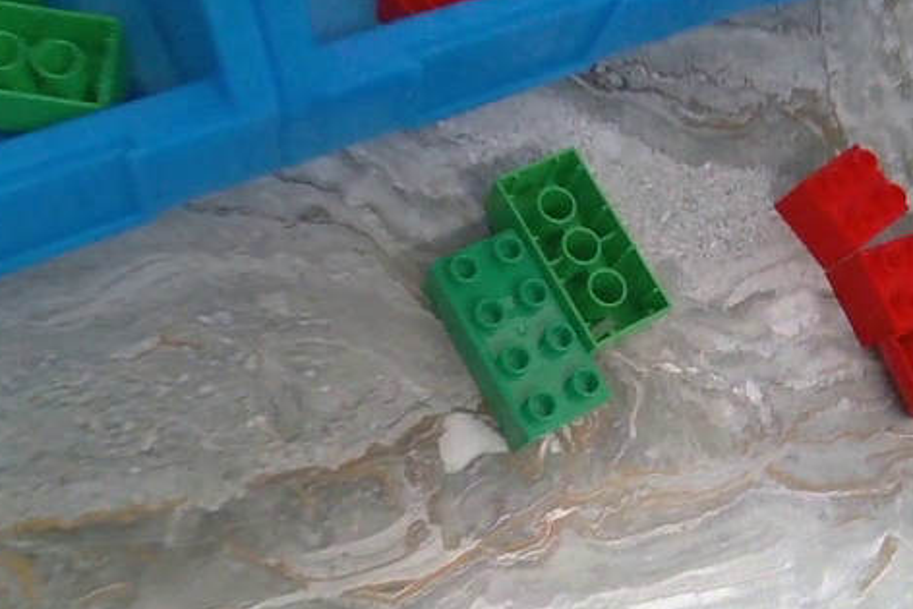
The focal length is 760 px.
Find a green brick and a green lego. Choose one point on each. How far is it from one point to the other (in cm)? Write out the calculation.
Green brick: at (14, 66), depth ≈ 21.9 cm
Green lego: at (500, 310), depth ≈ 23.3 cm
Offset in the image plane ≈ 15.8 cm
Depth offset = 23.3 - 21.9 = 1.4 cm
Straight-line distance = √(offset in the image plane² + depth offset²) = √(15.8² + 1.4²) = 15.9 cm
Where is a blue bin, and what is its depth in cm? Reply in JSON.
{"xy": [267, 68], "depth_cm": 19.2}
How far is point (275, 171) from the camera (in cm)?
23.6
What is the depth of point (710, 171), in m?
0.288
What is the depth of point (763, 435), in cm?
26.4
